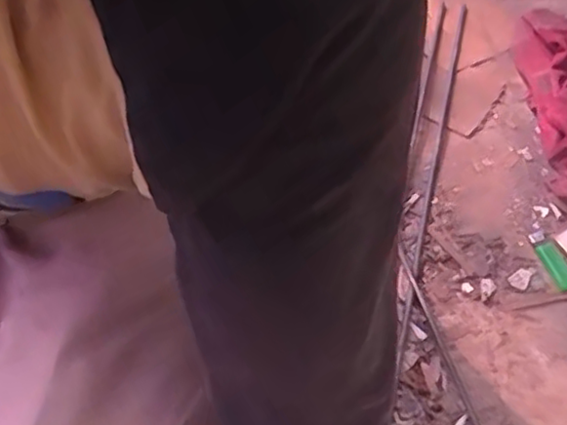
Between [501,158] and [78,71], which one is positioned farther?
[501,158]

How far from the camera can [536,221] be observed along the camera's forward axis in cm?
80.3

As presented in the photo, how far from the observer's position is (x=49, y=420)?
331 millimetres

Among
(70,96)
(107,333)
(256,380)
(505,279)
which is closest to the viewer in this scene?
(70,96)

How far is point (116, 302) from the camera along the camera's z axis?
0.37 metres

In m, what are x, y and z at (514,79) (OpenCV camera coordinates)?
(0.332, -0.191, 0.938)

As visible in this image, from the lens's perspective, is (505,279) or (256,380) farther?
(505,279)

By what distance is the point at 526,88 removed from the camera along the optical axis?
91.8cm

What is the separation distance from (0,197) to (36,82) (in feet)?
0.30

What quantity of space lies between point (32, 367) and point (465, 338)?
51.3 centimetres

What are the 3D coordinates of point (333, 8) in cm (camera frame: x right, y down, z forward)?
(1.3, -5.4, 17.4)

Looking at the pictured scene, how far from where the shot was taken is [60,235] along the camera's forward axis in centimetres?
39.0

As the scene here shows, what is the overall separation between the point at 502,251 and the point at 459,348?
0.475ft

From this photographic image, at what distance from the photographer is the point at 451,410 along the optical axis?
67.4 cm

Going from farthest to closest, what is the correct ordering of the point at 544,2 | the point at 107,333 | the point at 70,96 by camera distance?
the point at 544,2 → the point at 107,333 → the point at 70,96

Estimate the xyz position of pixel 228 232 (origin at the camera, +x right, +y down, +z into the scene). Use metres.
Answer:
(-0.020, 0.007, 0.240)

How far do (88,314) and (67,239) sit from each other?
0.05 metres

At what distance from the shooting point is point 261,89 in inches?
7.14

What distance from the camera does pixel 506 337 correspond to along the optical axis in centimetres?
72.4

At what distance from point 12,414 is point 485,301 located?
1.868 feet

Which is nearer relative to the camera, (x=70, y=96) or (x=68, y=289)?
(x=70, y=96)

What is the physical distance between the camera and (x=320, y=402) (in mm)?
311
